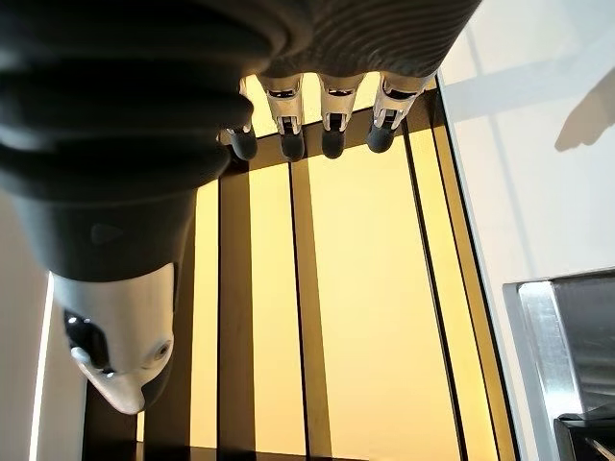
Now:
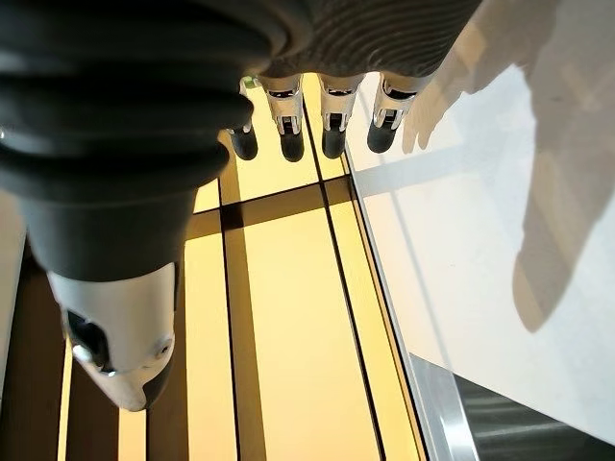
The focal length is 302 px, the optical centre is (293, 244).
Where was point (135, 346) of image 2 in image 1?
on the gripper
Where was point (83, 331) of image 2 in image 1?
on the gripper
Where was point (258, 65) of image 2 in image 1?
on the gripper
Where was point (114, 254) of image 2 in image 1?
on the gripper
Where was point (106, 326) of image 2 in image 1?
on the gripper
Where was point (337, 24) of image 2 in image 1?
on the gripper
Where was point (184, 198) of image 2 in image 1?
on the gripper
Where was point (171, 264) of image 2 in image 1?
on the gripper
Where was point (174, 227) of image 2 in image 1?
on the gripper
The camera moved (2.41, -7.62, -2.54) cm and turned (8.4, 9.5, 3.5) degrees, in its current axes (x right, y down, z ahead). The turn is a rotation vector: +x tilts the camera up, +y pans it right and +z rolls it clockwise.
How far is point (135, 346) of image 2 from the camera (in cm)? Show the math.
Same point in image 1: it moves with the camera, so can't triangulate
Depth ≈ 7.5 cm
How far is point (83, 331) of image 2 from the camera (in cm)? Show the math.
Same point in image 1: it moves with the camera, so can't triangulate
Depth ≈ 6.9 cm
